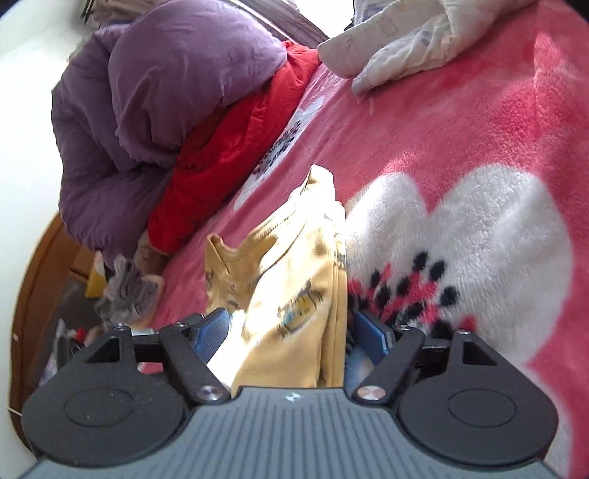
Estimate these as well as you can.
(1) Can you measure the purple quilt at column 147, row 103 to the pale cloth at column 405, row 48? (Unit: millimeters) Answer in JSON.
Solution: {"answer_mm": 460}
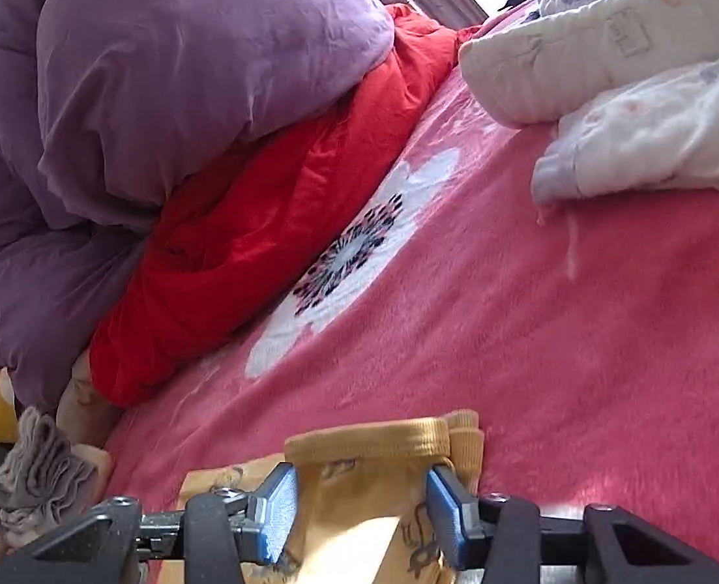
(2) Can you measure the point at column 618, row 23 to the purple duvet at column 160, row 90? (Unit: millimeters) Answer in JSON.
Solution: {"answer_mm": 366}
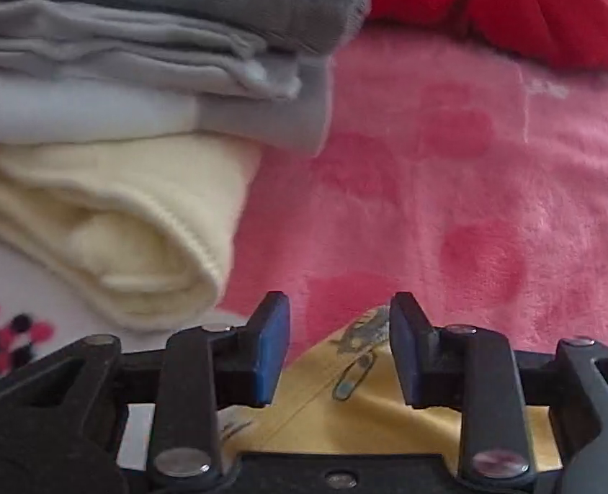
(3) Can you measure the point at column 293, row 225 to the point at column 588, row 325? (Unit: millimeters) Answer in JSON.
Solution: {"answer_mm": 134}
